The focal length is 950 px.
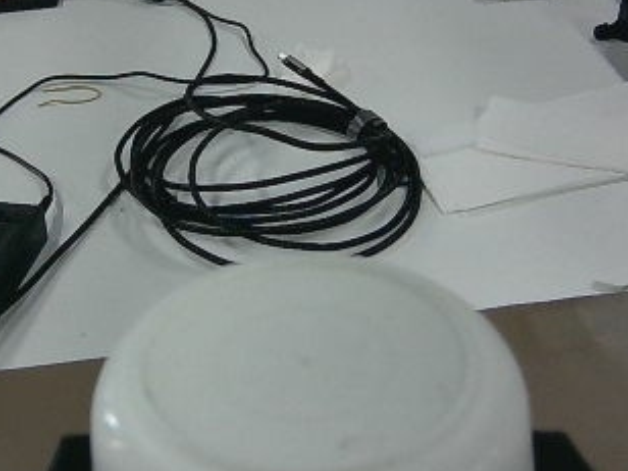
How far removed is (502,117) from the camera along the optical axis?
0.756 meters

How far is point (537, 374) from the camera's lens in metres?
0.447

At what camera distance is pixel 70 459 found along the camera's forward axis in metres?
0.145

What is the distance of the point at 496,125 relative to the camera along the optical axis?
0.746 m

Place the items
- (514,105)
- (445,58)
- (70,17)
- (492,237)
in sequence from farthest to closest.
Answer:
(70,17) > (445,58) > (514,105) > (492,237)

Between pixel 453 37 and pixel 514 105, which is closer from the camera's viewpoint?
pixel 514 105

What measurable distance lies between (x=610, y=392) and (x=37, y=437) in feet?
0.831

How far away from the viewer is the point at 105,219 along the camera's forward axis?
26.30 inches

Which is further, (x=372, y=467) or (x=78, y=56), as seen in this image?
(x=78, y=56)

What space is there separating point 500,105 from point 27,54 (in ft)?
1.452

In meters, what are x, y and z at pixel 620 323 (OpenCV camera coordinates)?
(0.145, 0.041, 0.471)

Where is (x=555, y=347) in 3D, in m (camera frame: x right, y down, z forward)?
(0.112, 0.051, 0.460)

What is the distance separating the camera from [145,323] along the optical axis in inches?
5.33

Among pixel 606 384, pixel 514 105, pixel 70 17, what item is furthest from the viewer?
pixel 70 17

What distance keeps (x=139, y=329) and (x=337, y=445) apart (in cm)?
3.6

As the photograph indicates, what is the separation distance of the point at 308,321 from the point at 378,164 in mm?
571

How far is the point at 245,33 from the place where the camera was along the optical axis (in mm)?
893

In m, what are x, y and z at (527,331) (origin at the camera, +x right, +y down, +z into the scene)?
(0.101, 0.045, 0.468)

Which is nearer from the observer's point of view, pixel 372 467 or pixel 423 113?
pixel 372 467

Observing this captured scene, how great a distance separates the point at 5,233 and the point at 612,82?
0.503 metres

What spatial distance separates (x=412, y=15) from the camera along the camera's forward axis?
0.912m

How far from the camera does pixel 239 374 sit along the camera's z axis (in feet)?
0.412

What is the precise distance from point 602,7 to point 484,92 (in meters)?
0.208
